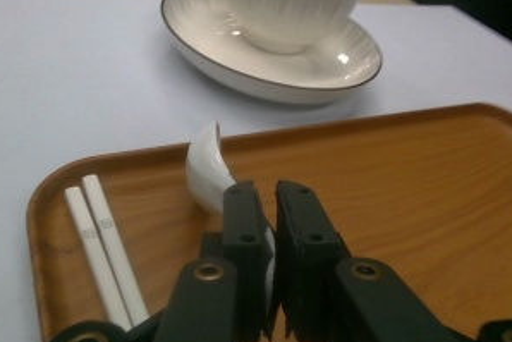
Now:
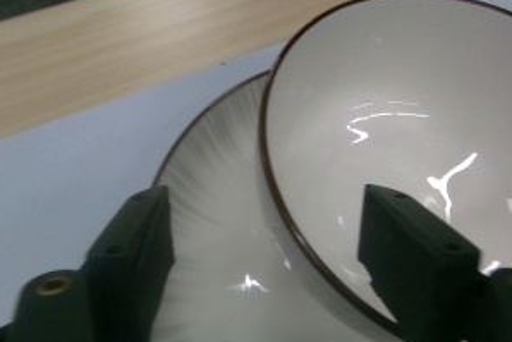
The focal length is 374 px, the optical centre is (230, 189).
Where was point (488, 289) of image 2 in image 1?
on the gripper
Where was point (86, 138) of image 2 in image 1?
[135, 0]
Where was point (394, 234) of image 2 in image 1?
on the gripper
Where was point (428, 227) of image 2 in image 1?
on the gripper
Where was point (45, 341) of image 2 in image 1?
on the gripper
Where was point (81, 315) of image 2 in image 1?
on the gripper
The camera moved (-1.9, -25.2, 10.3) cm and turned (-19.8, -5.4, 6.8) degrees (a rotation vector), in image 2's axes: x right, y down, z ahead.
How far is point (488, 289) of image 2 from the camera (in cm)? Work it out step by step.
Same point in image 1: it moves with the camera, so can't triangulate
Estimated depth ≈ 6.4 cm
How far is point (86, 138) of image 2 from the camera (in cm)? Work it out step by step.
Same point in image 1: (135, 0)
Lens distortion: small
With the camera's turn undone = (135, 0) rotated by (19.8, 5.4, -6.8) degrees = (115, -181)
Disparity in y = -181 - 138 = -319 px
Pixels from centre = -181 - 189 = -370 px
Depth = (focal length × move down - pixels from centre × move ahead) / disparity = (374 × (-25.2) - (-370) × 10.3) / (-319) = (-9424.8 - (-3811)) / (-319) = -5613.8 / (-319) = 17.6 cm
